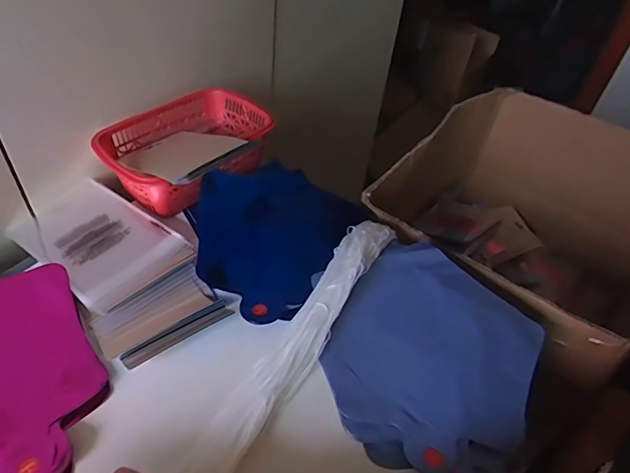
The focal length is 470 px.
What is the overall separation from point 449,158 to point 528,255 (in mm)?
287

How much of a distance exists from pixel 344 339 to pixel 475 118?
68.8 centimetres

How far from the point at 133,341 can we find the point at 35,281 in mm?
136

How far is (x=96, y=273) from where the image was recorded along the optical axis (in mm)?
489

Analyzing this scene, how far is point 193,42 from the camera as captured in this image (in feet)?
2.31

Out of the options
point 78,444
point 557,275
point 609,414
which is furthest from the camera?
point 557,275

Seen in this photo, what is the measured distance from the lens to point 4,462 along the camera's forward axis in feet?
1.15

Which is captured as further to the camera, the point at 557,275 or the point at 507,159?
the point at 507,159

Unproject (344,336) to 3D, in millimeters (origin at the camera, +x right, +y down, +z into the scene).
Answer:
(29, 102, 478)

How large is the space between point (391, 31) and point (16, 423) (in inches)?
43.54

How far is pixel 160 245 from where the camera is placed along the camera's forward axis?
52.0 centimetres

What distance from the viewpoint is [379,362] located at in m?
0.47

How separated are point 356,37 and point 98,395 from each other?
93.0 centimetres

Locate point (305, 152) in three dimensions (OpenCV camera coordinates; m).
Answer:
(-0.029, -0.226, 1.259)

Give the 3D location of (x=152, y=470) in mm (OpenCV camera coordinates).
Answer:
(-132, 190, 368)

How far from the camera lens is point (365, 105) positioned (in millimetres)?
1191

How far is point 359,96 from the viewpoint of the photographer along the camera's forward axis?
3.845ft

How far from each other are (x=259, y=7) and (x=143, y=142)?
29.0 centimetres

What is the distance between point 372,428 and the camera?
41.8 centimetres

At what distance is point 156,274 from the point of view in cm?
50.0

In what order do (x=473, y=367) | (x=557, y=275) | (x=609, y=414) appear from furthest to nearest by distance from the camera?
1. (x=557, y=275)
2. (x=609, y=414)
3. (x=473, y=367)

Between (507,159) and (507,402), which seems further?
(507,159)
